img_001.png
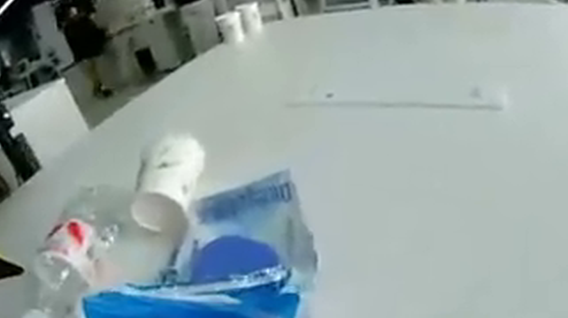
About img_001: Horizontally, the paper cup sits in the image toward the left.
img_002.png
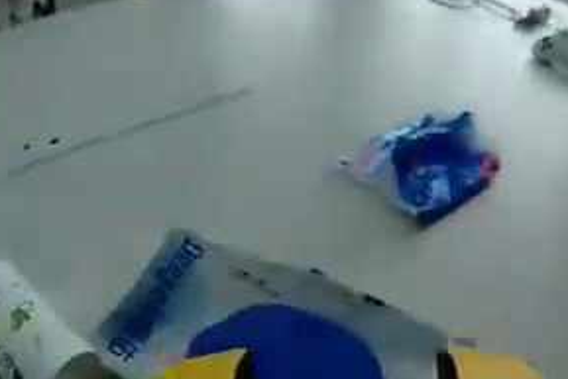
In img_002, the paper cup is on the left.
